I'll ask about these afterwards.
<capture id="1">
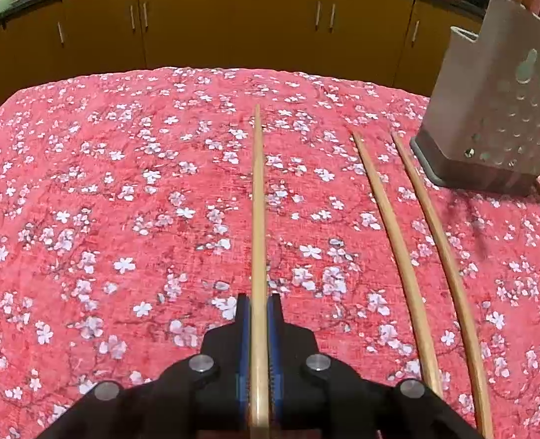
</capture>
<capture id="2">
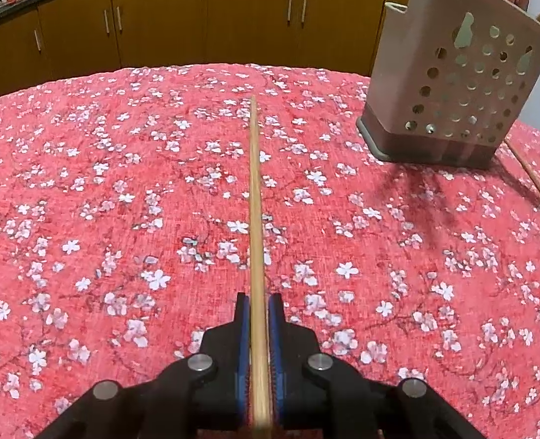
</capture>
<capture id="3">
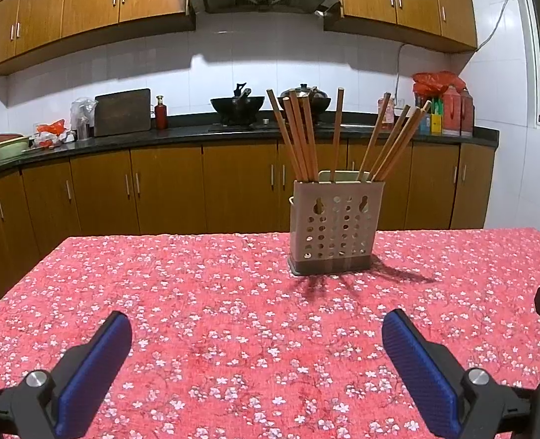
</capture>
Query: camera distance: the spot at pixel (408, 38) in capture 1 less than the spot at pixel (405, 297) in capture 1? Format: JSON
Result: {"result": false}
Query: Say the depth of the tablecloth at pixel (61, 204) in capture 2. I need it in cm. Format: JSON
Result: {"result_cm": 15.8}
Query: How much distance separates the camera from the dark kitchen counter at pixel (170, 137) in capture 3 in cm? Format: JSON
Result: {"result_cm": 142.7}
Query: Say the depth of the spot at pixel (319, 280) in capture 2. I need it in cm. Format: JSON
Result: {"result_cm": 14.0}
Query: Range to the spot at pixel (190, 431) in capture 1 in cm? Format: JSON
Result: {"result_cm": 5.5}
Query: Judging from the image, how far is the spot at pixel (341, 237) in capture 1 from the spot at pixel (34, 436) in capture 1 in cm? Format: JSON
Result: {"result_cm": 18.0}
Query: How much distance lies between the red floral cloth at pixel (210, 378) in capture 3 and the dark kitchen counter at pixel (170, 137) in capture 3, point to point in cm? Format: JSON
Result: {"result_cm": 136.8}
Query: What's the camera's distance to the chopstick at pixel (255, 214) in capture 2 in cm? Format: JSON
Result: {"result_cm": 14.7}
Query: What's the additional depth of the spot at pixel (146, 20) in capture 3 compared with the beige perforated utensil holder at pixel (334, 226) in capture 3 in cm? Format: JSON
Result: {"result_cm": 95.3}
